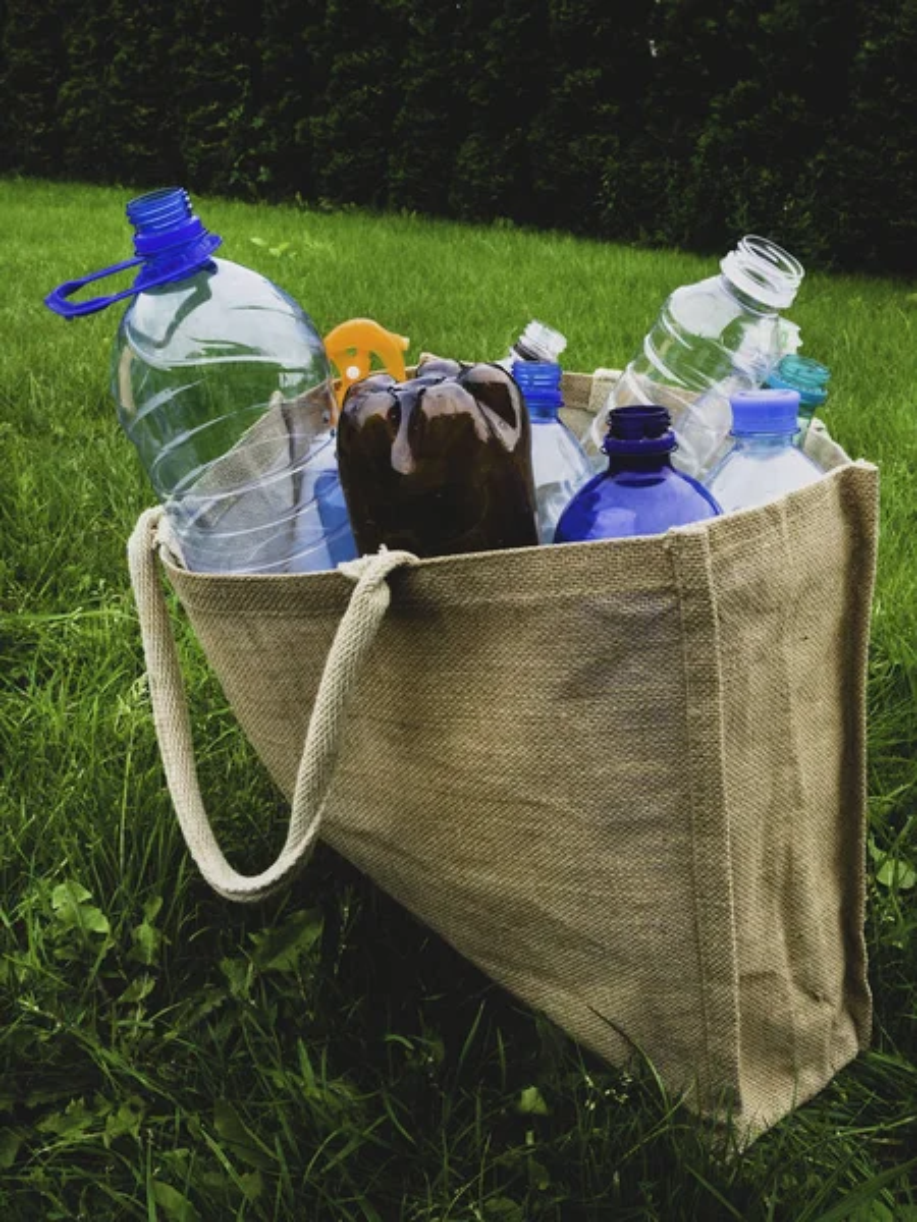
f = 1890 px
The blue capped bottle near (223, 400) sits 1.090 m from the camera.
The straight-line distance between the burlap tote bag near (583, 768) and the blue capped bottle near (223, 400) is 0.341 m.
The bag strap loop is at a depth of 0.866 m.
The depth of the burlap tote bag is 0.891 m.
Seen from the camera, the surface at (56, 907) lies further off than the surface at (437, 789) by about 0.141 m.
